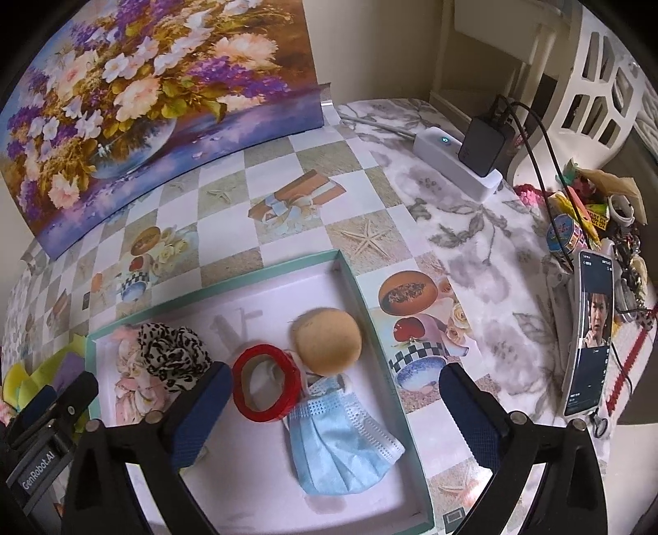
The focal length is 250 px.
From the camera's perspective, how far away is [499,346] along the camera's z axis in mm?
186

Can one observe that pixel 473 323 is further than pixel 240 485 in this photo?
Yes

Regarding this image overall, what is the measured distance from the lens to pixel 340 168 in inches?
10.59

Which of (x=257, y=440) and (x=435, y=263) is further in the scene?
(x=435, y=263)

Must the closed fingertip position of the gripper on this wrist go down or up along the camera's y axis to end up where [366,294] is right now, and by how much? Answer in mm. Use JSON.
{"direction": "up", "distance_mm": 32}

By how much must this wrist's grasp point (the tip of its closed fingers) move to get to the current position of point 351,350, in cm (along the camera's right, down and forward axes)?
(1.2, 0.7, 4.8)

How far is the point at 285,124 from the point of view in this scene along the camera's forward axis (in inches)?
11.48

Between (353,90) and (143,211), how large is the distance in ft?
1.286

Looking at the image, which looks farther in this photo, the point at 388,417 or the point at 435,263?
the point at 435,263

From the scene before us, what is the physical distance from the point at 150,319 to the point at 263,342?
0.115m

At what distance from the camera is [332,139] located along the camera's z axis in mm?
293

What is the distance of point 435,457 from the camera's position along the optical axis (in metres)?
0.155

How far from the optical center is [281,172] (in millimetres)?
271

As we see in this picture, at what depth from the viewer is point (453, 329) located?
0.195m

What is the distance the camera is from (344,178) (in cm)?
26.3

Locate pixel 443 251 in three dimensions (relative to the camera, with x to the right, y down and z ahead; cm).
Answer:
(10.5, -3.7, 22.4)

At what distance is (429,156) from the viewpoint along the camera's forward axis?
264mm

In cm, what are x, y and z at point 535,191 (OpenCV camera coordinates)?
(28.5, -13.9, 25.1)

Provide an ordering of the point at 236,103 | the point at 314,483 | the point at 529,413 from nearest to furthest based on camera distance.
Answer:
the point at 314,483, the point at 529,413, the point at 236,103

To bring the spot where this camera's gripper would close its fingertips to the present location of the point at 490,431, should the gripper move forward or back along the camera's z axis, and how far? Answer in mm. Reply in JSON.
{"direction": "back", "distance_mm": 69}

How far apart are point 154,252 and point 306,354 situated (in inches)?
8.65

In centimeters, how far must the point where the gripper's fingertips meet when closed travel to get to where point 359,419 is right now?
6.6

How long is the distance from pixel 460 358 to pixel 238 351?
18.4 centimetres

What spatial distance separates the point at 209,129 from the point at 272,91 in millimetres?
100

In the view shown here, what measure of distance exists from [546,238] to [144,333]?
425 mm

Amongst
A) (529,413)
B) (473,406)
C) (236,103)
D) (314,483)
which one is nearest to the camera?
(473,406)

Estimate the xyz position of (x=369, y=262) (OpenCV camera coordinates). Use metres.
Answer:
(0.032, -0.025, 0.223)
